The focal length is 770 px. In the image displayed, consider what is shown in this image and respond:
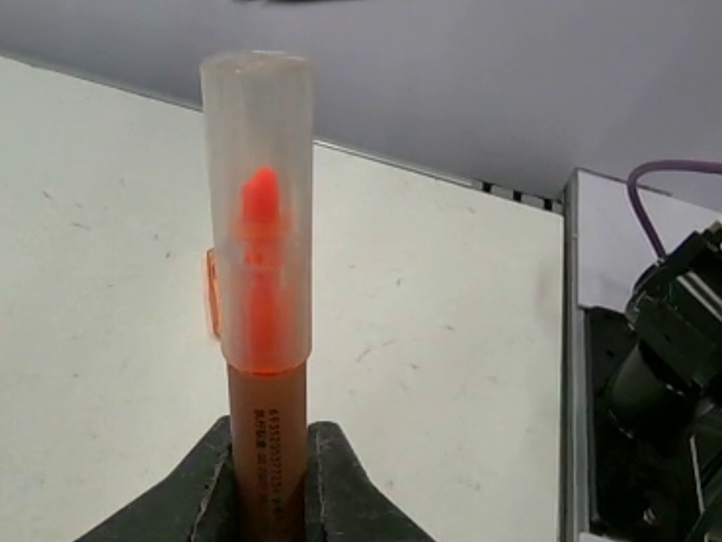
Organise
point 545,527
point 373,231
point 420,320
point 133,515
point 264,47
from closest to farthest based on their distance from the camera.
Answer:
point 133,515
point 545,527
point 420,320
point 373,231
point 264,47

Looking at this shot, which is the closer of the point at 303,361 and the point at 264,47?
the point at 303,361

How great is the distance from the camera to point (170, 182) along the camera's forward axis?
620 millimetres

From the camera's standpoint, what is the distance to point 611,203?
2.395ft

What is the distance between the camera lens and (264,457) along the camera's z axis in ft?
0.344

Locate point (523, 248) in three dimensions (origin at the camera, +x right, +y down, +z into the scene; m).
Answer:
(0.136, -0.017, 0.661)

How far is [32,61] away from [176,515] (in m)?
0.714

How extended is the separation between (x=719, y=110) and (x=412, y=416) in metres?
0.410

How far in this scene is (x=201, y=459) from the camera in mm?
116

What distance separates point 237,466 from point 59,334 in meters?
0.413

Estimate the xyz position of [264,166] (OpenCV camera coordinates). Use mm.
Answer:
(-11, -12, 88)

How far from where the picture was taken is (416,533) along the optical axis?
8.8cm

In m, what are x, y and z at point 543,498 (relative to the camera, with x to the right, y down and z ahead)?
(0.114, 0.143, 0.477)

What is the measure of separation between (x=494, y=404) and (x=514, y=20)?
33.7cm

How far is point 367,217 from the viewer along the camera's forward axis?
644mm

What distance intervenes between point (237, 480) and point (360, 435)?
0.376 meters

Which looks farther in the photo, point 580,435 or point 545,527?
point 580,435

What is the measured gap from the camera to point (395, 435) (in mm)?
485

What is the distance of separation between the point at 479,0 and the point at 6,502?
530 millimetres

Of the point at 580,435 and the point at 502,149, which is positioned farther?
the point at 502,149

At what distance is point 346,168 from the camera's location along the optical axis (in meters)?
0.688

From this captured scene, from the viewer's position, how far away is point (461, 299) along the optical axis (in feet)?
1.951

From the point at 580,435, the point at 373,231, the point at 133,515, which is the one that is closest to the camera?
the point at 133,515
